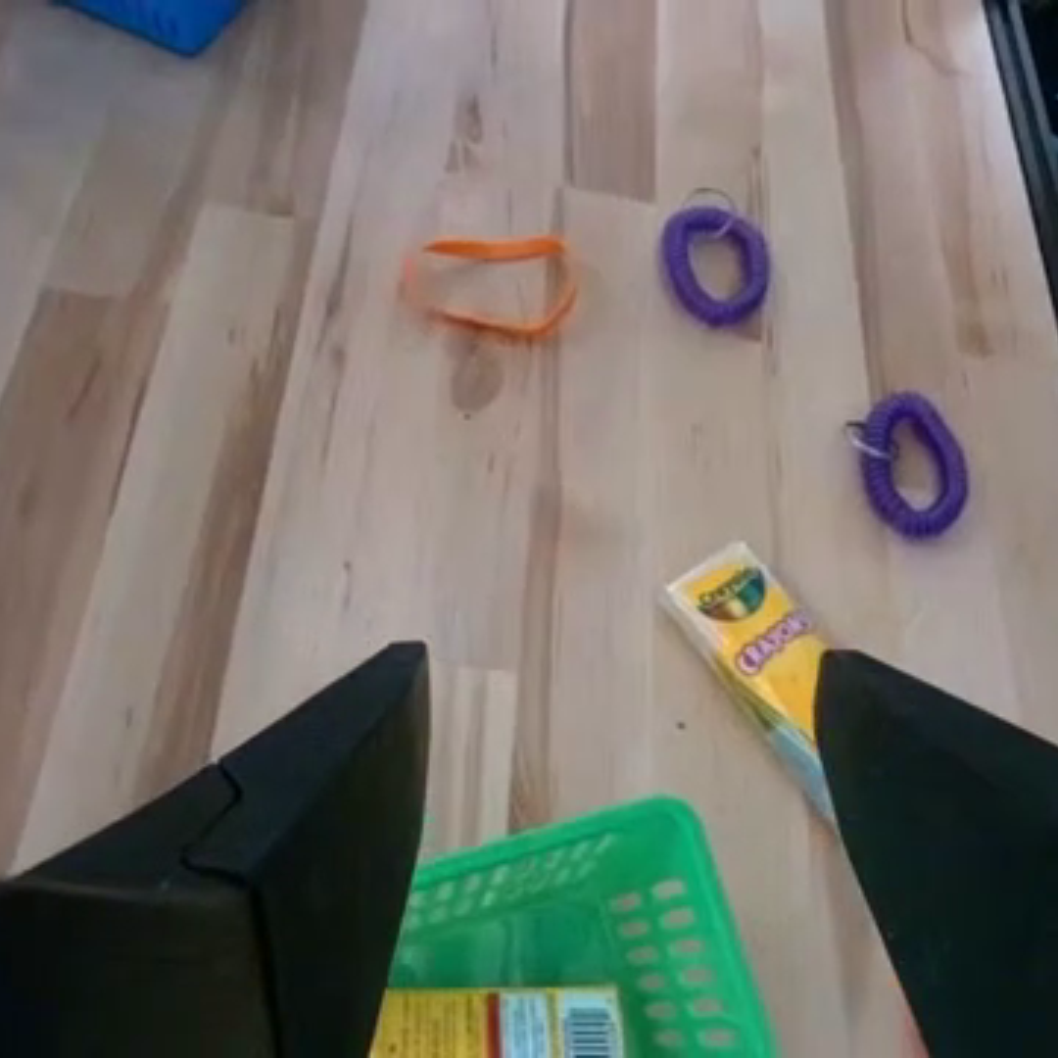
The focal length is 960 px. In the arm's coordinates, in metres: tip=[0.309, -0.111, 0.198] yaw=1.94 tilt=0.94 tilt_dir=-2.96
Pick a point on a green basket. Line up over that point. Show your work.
Green basket: at (559, 941)
Where the gripper would land: (417, 948)
Error right in the picture ≈ 0.039 m
Error up in the picture ≈ 0.003 m
Picture right, in the arm's axes = (cos(yaw), sin(yaw)) = (cos(1.94), sin(1.94)) = (-0.361, 0.933)
Picture up, in the arm's axes = (-sin(yaw), cos(yaw)) = (-0.933, -0.361)
Move = error right · picture right + error up · picture up = 0.039 · (-0.361, 0.933) + 0.003 · (-0.933, -0.361) = (-0.017, 0.035) m
New position = tip + move = (0.309, -0.111) + (-0.017, 0.035) = (0.292, -0.076) m
Distance to move = √((-0.017)² + 0.035²) = 0.039 m
Lined up to begin with (within 0.02 m)? 0.039 ≥ 0.02, so no
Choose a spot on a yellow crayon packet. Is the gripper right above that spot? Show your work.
Yellow crayon packet: at (747, 648)
Where the gripper would land: (417, 948)
Error right in the picture ≈ 0.094 m
Error up in the picture ≈ 0.089 m
Picture right, in the arm's axes = (cos(yaw), sin(yaw)) = (cos(1.94), sin(1.94)) = (-0.361, 0.933)
Picture up, in the arm's axes = (-sin(yaw), cos(yaw)) = (-0.933, -0.361)
Move = error right · picture right + error up · picture up = 0.094 · (-0.361, 0.933) + 0.089 · (-0.933, -0.361) = (-0.117, 0.056) m
New position = tip + move = (0.309, -0.111) + (-0.117, 0.056) = (0.192, -0.055) m
Distance to move = √((-0.117)² + 0.056²) = 0.130 m
Lined up (within 0.02 m)? 0.130 ≥ 0.02, so no
